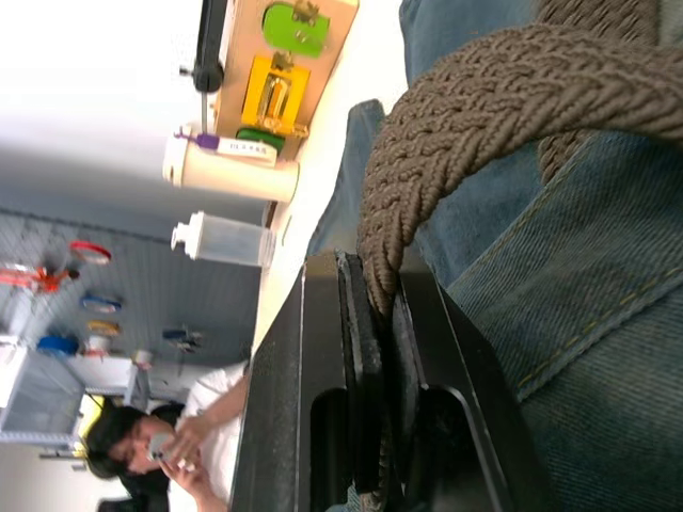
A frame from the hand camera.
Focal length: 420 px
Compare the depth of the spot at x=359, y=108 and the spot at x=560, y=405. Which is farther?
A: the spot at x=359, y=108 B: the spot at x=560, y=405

A

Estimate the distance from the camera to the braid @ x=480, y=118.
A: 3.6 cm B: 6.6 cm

B

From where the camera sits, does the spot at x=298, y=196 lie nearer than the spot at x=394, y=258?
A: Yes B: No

B

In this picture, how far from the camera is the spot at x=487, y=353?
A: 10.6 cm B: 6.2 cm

B

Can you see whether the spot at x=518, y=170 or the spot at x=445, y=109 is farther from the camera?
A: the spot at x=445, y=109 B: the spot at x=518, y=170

B

